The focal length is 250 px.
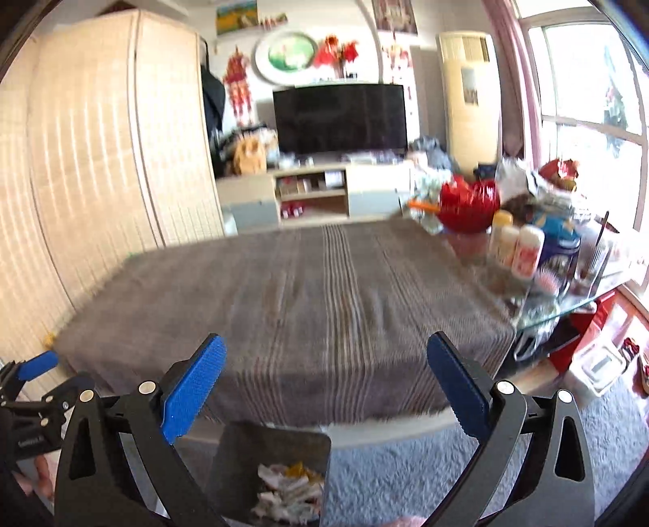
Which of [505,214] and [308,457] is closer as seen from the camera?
[308,457]

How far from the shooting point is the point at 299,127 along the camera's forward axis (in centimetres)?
178.1

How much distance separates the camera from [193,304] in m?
0.44

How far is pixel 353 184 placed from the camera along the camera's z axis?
1641 mm

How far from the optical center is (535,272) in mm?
379

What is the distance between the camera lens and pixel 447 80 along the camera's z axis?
4.585 ft

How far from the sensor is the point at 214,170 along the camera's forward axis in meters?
1.78

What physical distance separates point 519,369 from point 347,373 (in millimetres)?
476

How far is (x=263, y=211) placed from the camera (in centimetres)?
173.6

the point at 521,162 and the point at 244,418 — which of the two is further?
the point at 521,162

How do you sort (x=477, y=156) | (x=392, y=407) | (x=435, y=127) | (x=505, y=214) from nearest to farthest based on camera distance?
1. (x=392, y=407)
2. (x=505, y=214)
3. (x=477, y=156)
4. (x=435, y=127)

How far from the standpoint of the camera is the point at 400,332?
334mm

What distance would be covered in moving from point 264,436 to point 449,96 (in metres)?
2.27

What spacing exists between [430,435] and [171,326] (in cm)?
64.5

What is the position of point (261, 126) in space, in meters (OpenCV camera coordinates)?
(-0.489, -1.107, 1.713)

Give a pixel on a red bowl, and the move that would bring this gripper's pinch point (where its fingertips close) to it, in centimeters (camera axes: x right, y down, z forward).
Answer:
(468, 206), offset (36.7, -18.9, 41.8)

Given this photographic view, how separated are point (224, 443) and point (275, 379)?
0.20 meters

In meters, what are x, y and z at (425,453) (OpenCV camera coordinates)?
(0.249, 0.459, 0.449)
